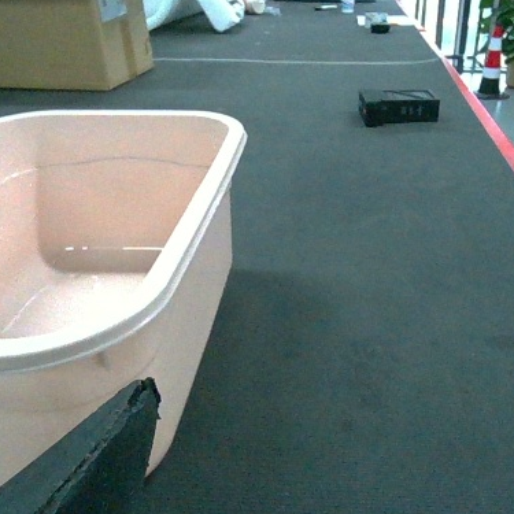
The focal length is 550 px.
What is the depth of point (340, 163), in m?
0.827
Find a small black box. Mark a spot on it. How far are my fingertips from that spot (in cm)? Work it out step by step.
Where the fingertips would meet: at (372, 394), depth ≈ 10.1 cm
Small black box: at (380, 107), depth ≈ 97.1 cm
Forward = object depth - fingertip depth = 97.1 - 10.1 = 87.0 cm
Right of the fingertips ≈ 9.1 cm
Down from the fingertips ≈ -31.4 cm
Straight-line distance = √(forward² + right² + down²) = √(87.0² + 9.1² + (-31.4)²) = 92.9 cm
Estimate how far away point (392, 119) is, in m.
0.984
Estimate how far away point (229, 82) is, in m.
1.250
